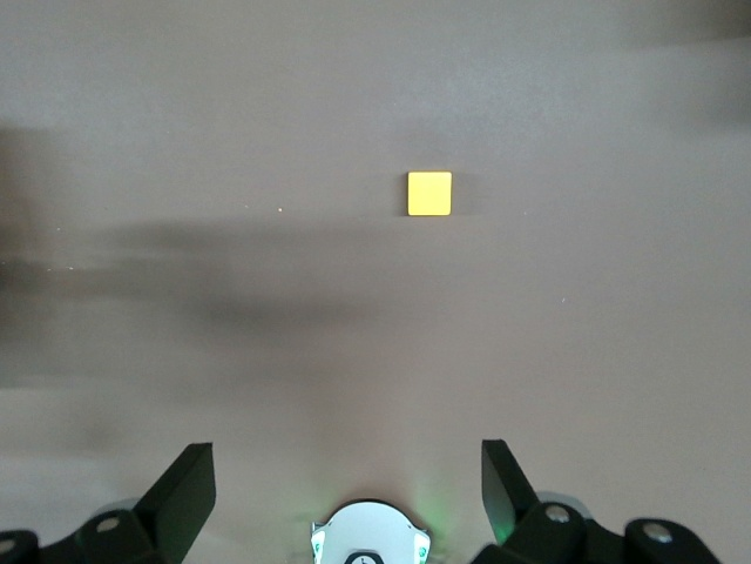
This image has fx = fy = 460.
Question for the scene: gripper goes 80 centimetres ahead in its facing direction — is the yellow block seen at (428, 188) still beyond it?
nope

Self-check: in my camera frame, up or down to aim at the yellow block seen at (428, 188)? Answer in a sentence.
Go up to aim at the yellow block seen at (428, 188).

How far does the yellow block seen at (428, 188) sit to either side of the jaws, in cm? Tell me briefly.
Maybe 7.4 centimetres right.

